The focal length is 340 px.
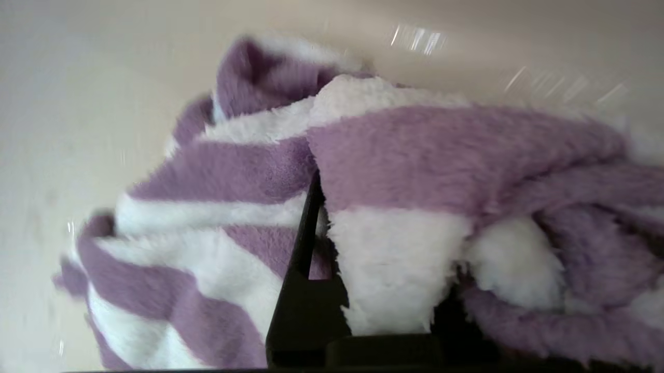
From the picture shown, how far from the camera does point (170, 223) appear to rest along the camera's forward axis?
137 mm

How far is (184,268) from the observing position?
136 mm

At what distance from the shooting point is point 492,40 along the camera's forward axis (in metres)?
0.182

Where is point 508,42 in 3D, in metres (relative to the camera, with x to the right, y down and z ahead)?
(0.095, -0.079, 0.180)

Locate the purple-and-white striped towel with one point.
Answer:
[415,150]

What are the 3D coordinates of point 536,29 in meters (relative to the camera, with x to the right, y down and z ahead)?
(0.109, -0.085, 0.178)

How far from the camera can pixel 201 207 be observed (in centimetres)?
13.6

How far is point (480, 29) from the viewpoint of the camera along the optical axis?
7.25 inches

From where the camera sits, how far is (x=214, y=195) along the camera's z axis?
0.133 m

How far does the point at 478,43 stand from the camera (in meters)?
0.183

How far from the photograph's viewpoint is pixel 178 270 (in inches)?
5.38
